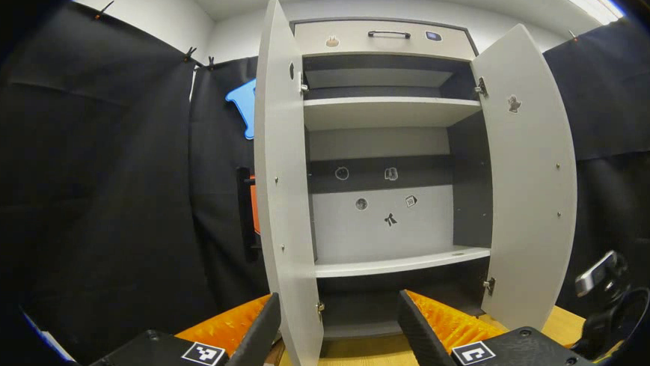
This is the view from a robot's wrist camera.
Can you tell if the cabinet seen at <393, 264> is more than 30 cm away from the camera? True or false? true
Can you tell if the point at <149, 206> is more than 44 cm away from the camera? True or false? true
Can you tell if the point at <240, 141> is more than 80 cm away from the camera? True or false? true
